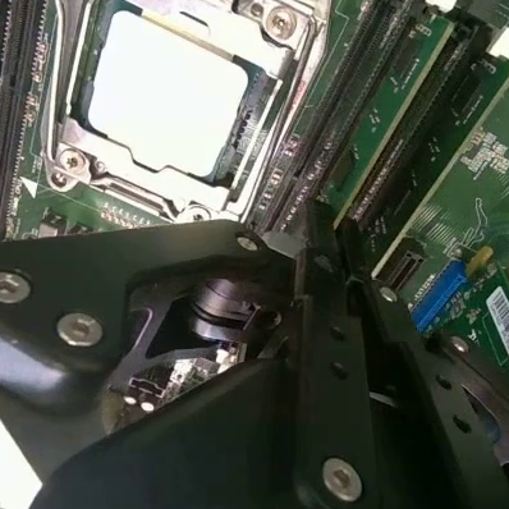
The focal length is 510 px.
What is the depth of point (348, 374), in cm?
8.7
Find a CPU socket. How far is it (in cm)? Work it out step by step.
Pixel: (195, 58)
Endpoints: (57, 67), (302, 101)
Span in the image = sqrt((302 - 57)^2 + (101 - 67)^2) = 247 px
True span ≈ 7.7 cm
Depth = focal length * true span / span in the image = 510 * 7.7 / 247 = 15.9 cm
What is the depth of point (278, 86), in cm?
15.3
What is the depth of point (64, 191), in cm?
18.3
